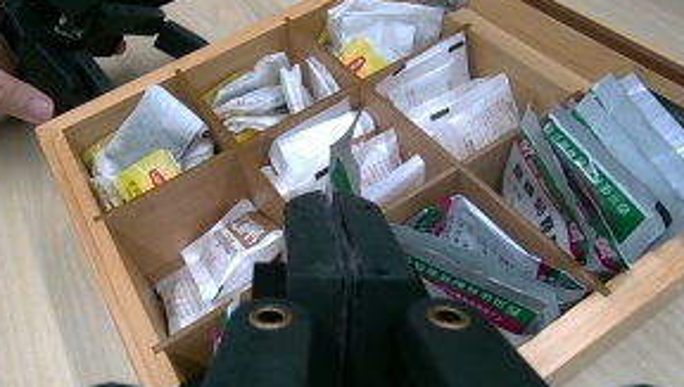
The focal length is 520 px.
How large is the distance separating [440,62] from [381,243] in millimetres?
205

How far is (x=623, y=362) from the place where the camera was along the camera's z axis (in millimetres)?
245

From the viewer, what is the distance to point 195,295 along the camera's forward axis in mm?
223

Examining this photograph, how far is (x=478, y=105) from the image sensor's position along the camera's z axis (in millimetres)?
265

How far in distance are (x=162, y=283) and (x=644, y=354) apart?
0.231m

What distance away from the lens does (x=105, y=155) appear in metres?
0.261

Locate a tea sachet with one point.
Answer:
(343, 167)

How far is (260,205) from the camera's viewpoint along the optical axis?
24.8cm

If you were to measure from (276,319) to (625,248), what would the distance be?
17.0 centimetres

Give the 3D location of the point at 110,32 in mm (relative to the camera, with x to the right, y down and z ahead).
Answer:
(-159, -111, 338)

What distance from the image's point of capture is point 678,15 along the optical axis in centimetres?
39.6

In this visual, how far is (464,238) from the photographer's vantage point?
21.5cm

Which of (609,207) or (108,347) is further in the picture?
(108,347)

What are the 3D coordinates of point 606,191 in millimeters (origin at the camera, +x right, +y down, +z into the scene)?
(99, -1, 206)

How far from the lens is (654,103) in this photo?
0.220 m

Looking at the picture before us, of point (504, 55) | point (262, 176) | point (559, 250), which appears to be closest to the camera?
point (559, 250)

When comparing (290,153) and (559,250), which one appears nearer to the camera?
(559,250)

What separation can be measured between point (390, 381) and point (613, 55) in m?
0.215
